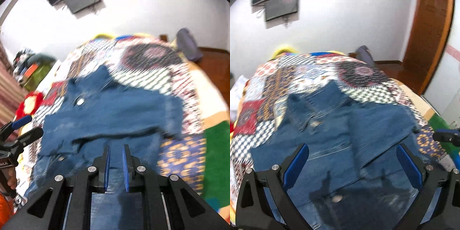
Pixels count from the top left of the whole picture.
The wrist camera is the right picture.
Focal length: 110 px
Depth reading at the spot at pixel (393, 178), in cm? 18.0
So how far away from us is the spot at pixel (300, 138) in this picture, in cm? 27.1
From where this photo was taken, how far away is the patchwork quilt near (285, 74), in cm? 47.8
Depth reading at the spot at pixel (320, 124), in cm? 29.0
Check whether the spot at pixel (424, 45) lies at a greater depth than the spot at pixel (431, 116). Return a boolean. true
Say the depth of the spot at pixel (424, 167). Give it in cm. 6.1
